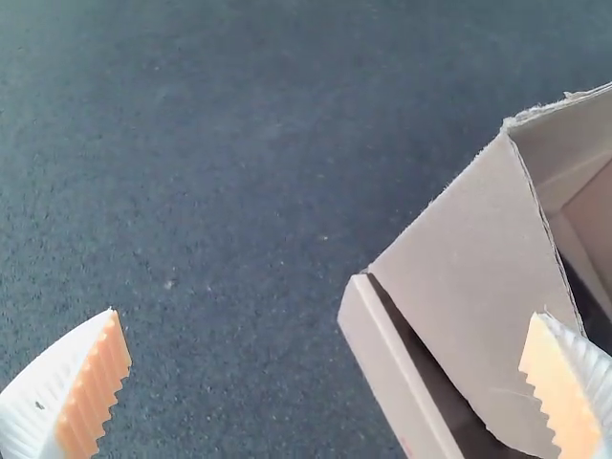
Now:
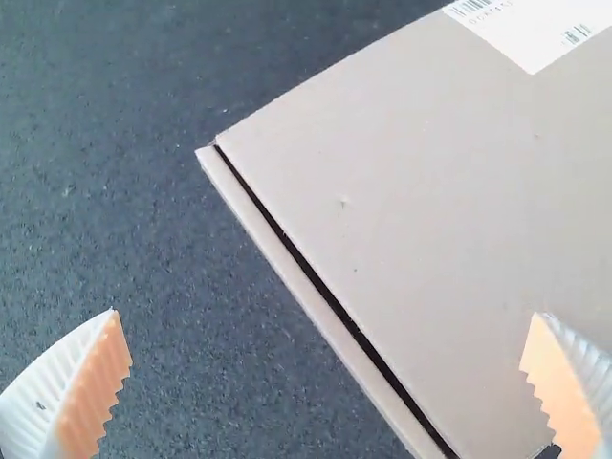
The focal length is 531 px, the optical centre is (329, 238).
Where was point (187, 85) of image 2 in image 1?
[292, 208]
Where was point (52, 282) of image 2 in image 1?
[147, 363]
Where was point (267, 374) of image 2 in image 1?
out of view
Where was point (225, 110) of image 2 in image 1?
[326, 238]
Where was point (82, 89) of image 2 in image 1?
[188, 188]
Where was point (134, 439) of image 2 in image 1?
out of view
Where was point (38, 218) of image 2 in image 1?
[137, 303]
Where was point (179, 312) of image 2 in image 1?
[270, 407]
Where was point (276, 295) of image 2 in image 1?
[356, 403]
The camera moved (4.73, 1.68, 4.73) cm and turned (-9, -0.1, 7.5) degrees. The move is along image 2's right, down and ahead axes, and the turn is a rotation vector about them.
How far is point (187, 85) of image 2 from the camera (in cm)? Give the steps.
Same point in image 1: (292, 208)
Lens distortion: too large to triangulate
Depth ~ 25.7 cm
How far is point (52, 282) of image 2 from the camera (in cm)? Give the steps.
Same point in image 1: (147, 363)
Lens distortion: too large to triangulate
Depth ~ 23.3 cm
